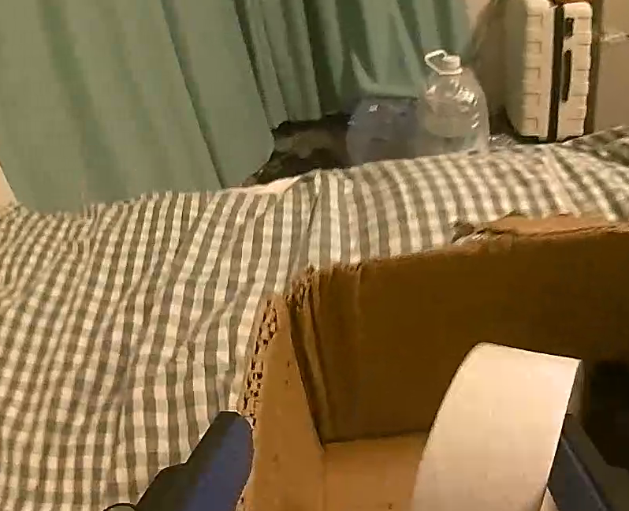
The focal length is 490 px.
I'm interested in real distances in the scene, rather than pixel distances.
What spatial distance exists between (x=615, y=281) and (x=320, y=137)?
2014 mm

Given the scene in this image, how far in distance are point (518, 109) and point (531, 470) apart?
1950 mm

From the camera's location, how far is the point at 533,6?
1.44 metres

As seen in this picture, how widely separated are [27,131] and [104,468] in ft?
2.38

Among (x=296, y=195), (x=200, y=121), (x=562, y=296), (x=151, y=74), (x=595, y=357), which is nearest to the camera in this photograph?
(x=562, y=296)

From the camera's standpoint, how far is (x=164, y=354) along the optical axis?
0.37 meters

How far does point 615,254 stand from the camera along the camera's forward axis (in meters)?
0.20

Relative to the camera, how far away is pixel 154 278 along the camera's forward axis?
1.499ft

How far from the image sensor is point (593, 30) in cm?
149.5

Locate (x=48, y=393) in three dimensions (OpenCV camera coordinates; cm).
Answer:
(-23.4, 11.1, 36.3)

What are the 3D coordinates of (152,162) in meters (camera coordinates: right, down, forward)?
(-0.432, -0.247, 1.220)

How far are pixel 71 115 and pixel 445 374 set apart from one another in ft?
3.18

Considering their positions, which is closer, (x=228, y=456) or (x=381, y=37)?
(x=228, y=456)

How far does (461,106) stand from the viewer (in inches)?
58.54

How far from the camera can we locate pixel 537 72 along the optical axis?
1.58 meters

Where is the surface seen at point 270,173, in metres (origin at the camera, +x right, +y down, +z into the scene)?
(-0.182, -0.333, 1.953)

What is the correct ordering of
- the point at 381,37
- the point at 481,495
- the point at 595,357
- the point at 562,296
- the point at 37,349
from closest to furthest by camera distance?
the point at 481,495
the point at 562,296
the point at 595,357
the point at 37,349
the point at 381,37

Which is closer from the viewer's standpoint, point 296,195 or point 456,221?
point 456,221

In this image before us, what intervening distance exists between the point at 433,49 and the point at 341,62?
1.319ft

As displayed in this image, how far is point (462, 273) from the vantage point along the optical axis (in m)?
0.21

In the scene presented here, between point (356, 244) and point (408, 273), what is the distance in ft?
0.73

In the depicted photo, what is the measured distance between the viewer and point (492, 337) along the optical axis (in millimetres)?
231

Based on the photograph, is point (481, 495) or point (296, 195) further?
point (296, 195)
